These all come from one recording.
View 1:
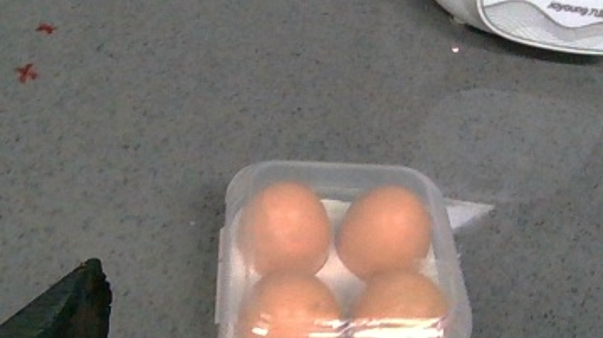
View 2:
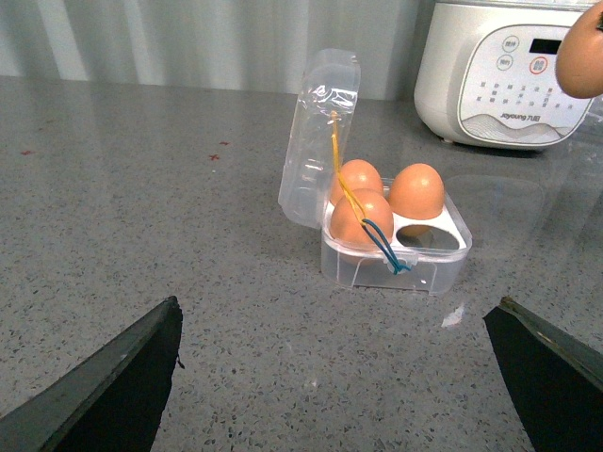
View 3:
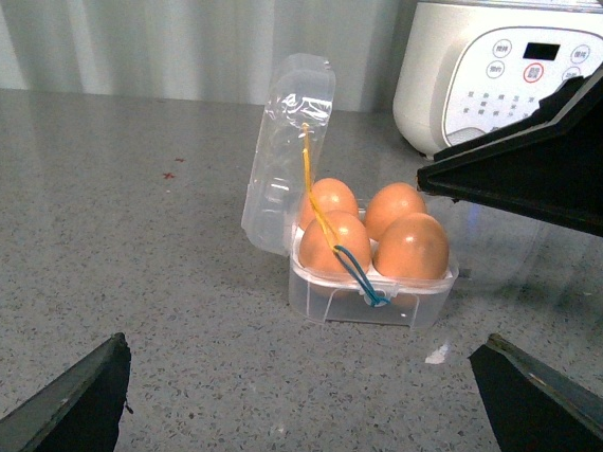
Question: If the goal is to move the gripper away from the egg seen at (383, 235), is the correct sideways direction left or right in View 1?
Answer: Left.

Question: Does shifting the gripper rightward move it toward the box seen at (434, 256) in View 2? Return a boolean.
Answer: True

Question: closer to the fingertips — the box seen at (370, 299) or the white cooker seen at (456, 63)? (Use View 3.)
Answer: The box.

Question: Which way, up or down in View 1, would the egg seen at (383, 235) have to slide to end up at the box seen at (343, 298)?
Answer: Down.

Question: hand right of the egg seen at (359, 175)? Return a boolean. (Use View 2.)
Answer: False

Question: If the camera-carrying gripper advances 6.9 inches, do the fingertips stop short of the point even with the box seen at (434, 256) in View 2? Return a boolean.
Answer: False

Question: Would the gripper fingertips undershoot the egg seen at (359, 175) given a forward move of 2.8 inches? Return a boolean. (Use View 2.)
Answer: True

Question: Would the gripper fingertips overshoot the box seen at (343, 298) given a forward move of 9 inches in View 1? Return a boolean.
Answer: True

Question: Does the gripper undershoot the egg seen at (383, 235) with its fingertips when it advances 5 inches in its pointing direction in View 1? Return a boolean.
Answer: True

